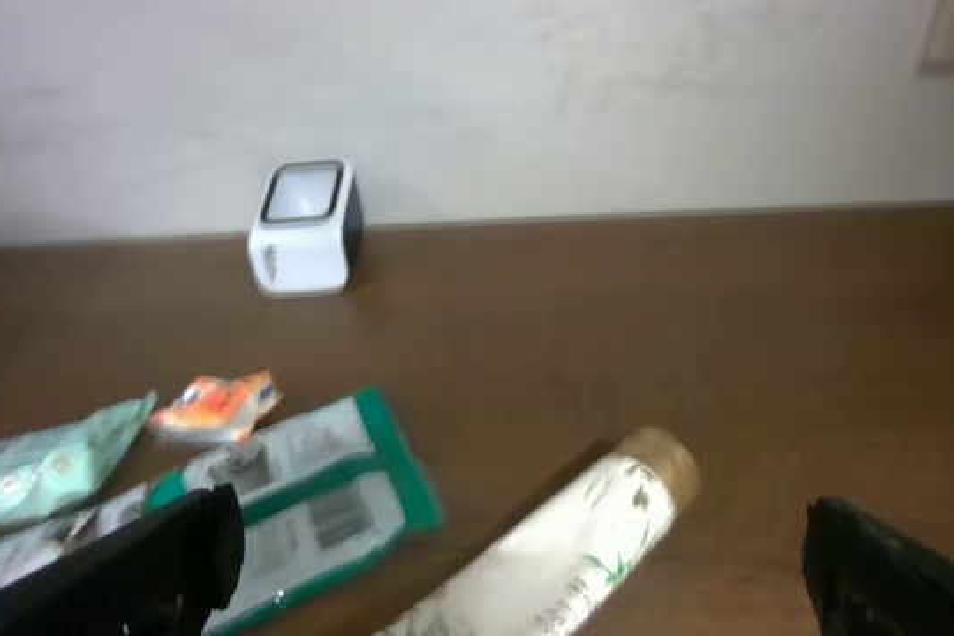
Prompt: what's the forward distance to the green package seen at (x=325, y=476) from the fingertips along the approach axis
Response: It's 19.9cm.

Prompt: how far do the fingers have to go forward to get to the packet seen at (x=27, y=476)
Response: That'd be 19.1cm.

Prompt: In which lateral direction, left or right, does the green package seen at (x=325, y=476) sit relative to the gripper?
Response: Left, that's it.

Prompt: For alignment with the packet seen at (x=27, y=476), would you move the gripper left or right?
Response: Looks like left.

